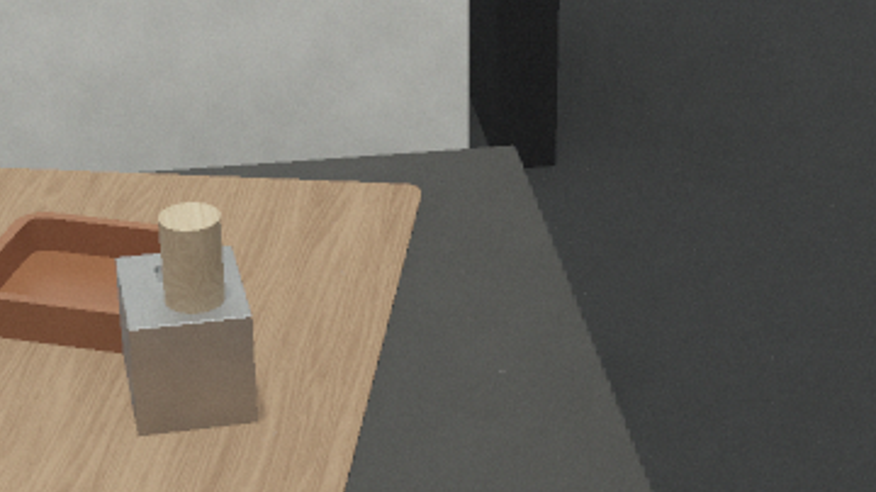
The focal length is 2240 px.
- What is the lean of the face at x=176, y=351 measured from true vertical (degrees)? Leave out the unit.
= 0
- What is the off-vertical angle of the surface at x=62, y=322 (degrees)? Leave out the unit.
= 0
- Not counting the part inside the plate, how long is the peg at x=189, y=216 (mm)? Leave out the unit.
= 44
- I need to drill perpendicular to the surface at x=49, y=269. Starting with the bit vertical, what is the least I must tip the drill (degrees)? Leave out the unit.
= 0
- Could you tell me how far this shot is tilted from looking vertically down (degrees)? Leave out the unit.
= 62
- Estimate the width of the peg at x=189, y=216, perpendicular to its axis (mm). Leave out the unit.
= 29
